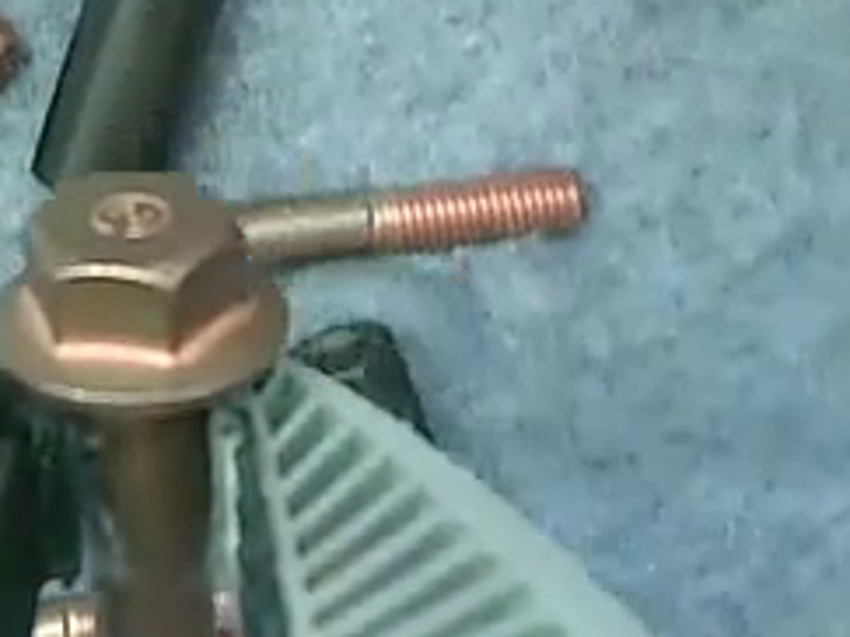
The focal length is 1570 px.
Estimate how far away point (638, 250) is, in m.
0.22
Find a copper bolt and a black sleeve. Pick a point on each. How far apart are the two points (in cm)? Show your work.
Copper bolt: at (152, 299), depth ≈ 10.4 cm
Black sleeve: at (127, 54), depth ≈ 20.3 cm
Gap across the image ≈ 2.3 cm
Depth gap = 20.3 - 10.4 = 9.9 cm
Distance = √(gap across the image² + depth gap²) = √(2.3² + 9.9²) = 10.2 cm
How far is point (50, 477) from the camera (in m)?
0.12
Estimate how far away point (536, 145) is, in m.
0.22
